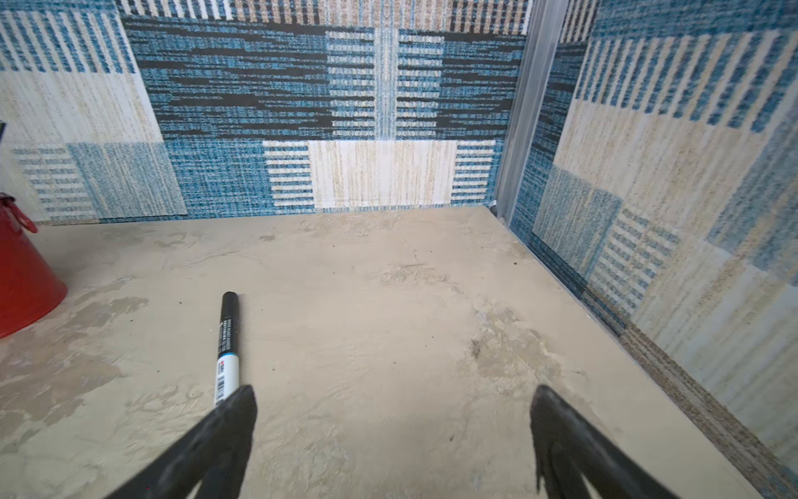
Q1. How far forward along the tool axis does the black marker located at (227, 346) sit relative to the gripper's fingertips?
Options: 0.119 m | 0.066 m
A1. 0.119 m

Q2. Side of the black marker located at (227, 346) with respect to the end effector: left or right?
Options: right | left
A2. left

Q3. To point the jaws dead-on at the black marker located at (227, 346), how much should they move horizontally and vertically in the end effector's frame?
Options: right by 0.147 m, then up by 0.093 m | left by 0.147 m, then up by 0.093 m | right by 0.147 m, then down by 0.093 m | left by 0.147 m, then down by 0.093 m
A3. left by 0.147 m, then down by 0.093 m

